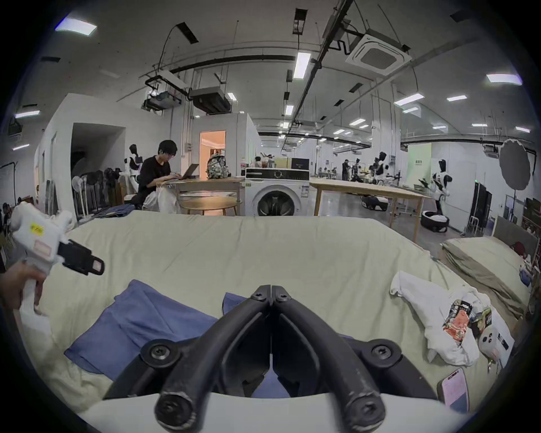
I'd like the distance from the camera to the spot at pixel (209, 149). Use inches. 260.1
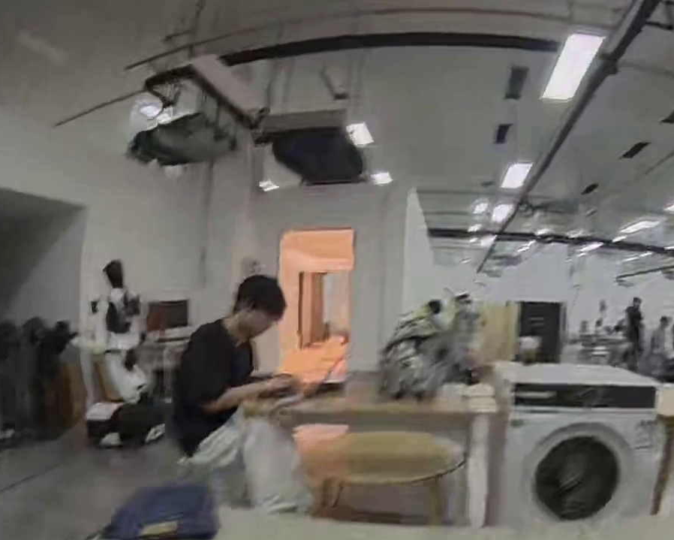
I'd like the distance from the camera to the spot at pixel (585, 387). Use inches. 49.0
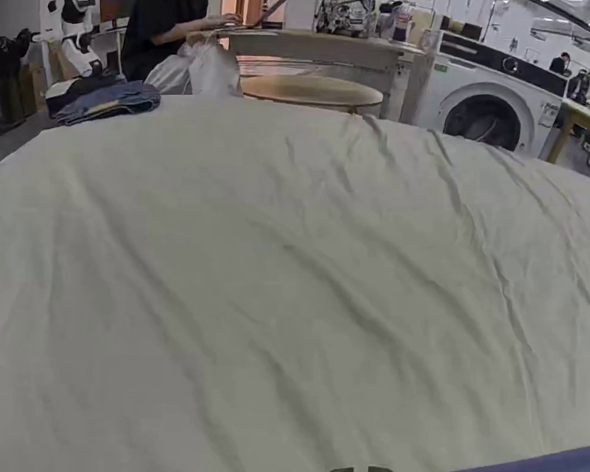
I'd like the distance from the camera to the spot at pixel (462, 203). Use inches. 19.7
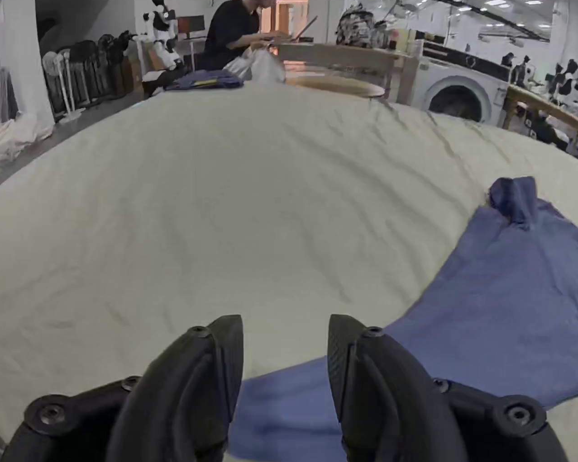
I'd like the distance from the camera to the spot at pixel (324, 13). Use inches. 171.5
